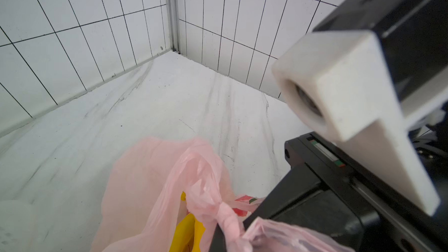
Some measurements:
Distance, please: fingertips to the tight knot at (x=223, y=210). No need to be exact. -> 11 millimetres
